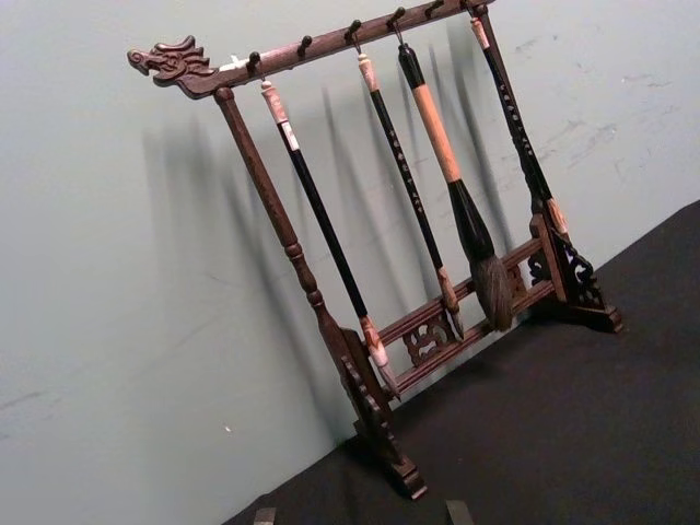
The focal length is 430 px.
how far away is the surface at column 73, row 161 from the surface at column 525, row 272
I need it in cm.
Approximately 39.7 centimeters.
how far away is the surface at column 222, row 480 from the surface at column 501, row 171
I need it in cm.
Approximately 39.6 centimeters.
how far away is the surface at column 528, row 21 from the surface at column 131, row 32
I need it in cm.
Approximately 34.9 centimeters.
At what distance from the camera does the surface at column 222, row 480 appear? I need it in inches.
Approximately 15.4 inches.
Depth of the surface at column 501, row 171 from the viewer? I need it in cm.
It's roughly 42.8 centimeters from the lens.
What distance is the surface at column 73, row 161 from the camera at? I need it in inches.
Depth: 12.4 inches.
